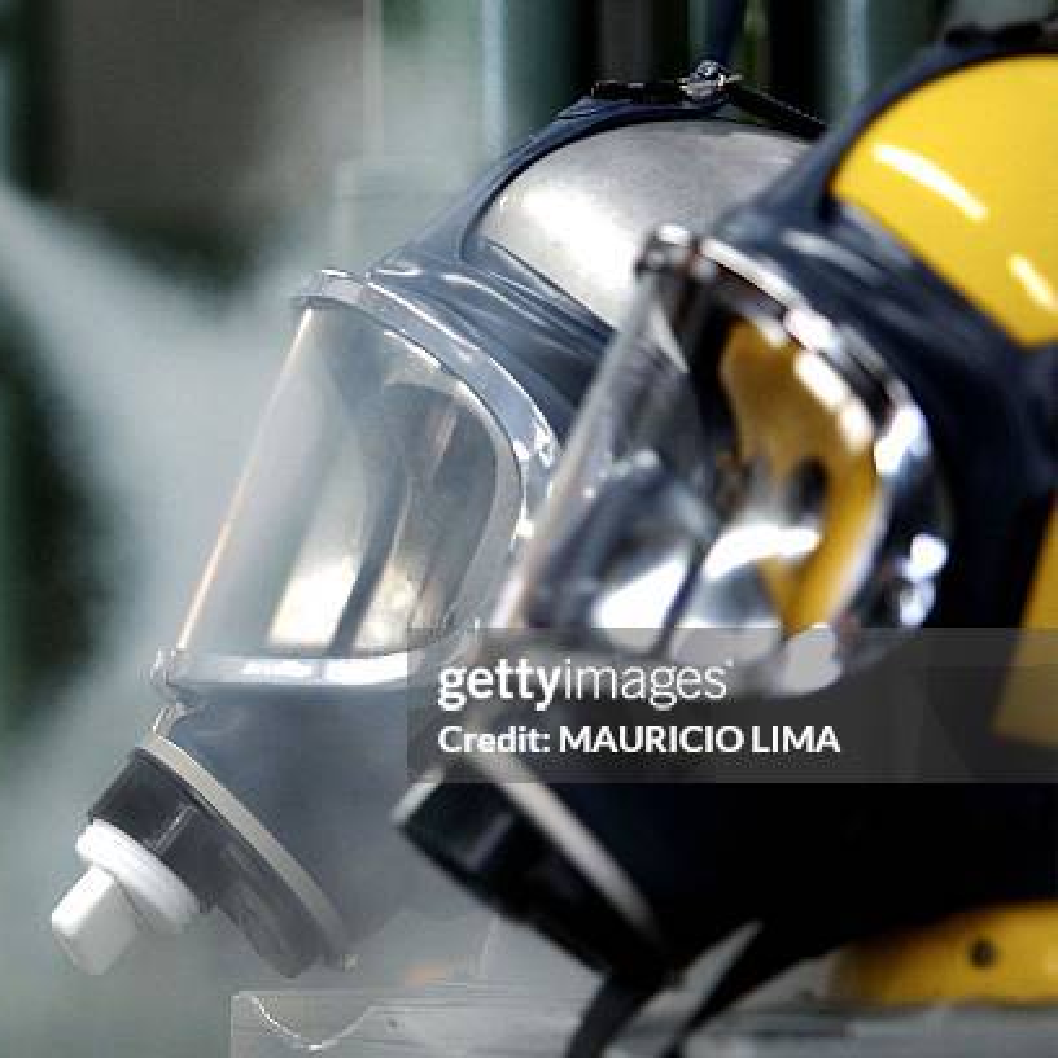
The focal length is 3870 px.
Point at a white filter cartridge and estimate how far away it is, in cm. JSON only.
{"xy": [117, 898], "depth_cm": 123.3}
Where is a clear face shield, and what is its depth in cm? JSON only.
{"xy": [737, 488], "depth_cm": 105.7}
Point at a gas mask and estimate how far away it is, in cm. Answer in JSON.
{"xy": [387, 535], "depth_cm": 122.2}
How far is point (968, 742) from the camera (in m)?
1.038
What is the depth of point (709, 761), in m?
1.033
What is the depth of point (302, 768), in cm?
121.2
